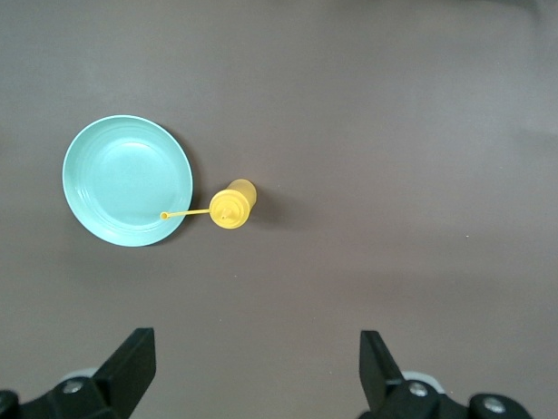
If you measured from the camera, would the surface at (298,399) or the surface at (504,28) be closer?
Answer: The surface at (504,28) sits closer.
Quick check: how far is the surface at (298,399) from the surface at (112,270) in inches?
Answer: 15.3 inches or so.
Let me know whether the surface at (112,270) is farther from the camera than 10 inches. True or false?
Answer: true
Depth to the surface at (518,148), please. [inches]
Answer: Its depth is about 21.0 inches.
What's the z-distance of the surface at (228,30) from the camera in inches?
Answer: Maybe 20.3 inches.
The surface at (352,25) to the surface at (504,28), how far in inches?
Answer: Looks like 8.8 inches.
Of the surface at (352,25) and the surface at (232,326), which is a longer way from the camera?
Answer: The more distant is the surface at (232,326).
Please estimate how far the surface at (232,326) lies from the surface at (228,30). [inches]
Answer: The distance is about 18.4 inches.
